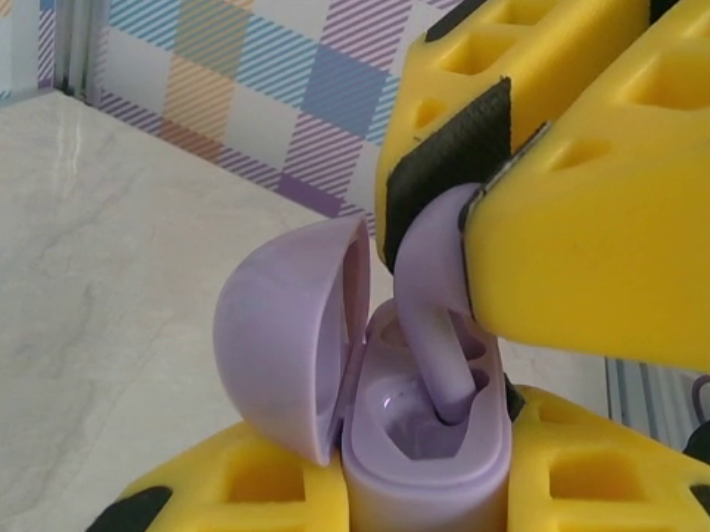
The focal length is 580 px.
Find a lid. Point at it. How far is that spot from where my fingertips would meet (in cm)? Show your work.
Where the fingertips would meet: pixel (429, 424), depth ≈ 9.3 cm
Lid: pixel (290, 320), depth ≈ 6.4 cm
Forward = object depth − fingertip depth = 6.4 − 9.3 = -2.9 cm
Right of the fingertips ≈ -1.5 cm
Down from the fingertips ≈ -2.3 cm
Total distance = √(forward² + right² + down²) = √((-2.9)² + (-1.5)² + (-2.3)²) = 4.0 cm
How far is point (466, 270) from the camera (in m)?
0.06
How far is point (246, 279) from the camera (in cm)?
6.9
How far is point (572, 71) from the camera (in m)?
0.08
